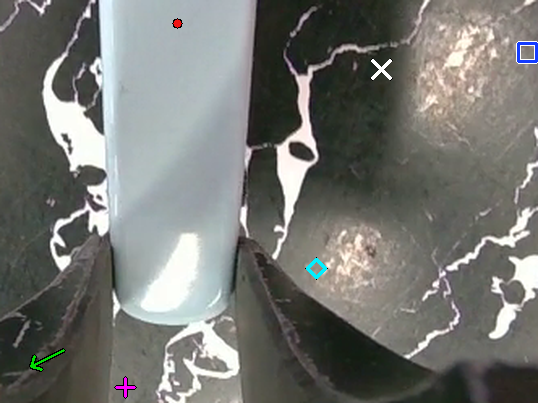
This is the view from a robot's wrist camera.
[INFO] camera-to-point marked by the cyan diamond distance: 18.3 centimeters.
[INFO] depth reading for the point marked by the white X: 16.0 centimeters.
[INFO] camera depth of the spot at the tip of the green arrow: 7.6 centimeters.
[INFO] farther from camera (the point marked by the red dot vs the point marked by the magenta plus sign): The point marked by the magenta plus sign.
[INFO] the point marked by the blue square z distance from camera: 15.4 centimeters.
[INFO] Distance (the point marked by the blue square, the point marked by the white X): 3.3 centimeters.
